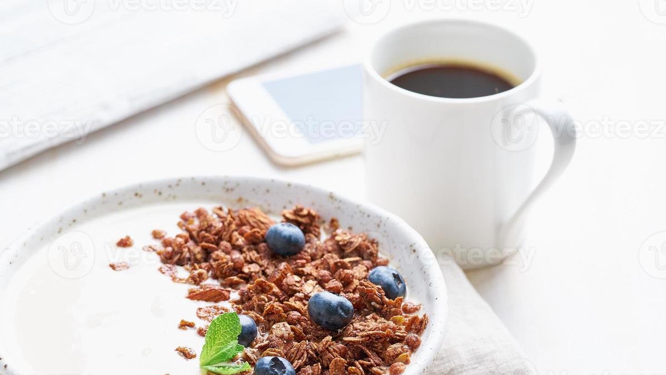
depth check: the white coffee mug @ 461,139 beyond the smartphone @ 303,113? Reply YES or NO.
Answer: NO
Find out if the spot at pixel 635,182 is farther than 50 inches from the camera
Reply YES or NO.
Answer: NO
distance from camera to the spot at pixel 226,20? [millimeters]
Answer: Approximately 729 millimeters
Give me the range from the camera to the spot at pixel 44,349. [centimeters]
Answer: Approximately 47.0 centimeters
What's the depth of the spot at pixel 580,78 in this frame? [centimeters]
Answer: Approximately 73.0 centimeters
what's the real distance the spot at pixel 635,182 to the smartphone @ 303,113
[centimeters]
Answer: Approximately 16.8 centimeters
